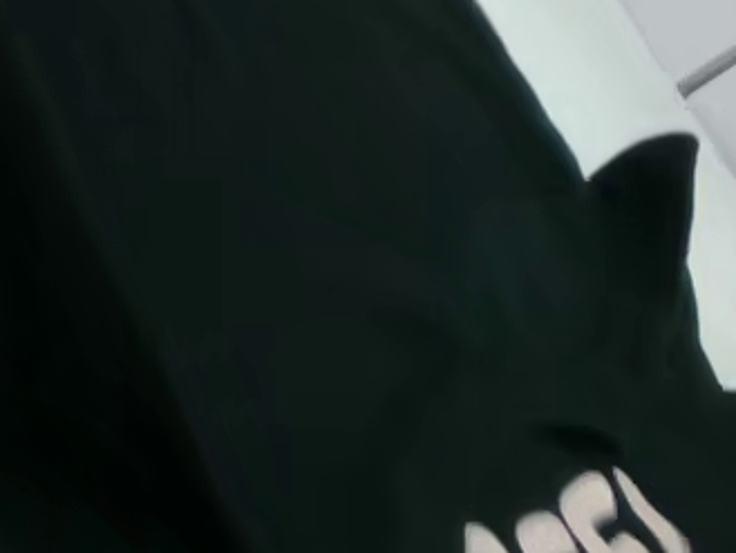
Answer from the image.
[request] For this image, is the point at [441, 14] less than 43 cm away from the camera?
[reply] no
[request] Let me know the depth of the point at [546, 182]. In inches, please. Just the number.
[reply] 22.6
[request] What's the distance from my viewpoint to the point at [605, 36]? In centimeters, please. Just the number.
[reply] 86.4
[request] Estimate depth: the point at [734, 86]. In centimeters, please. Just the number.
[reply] 94.2
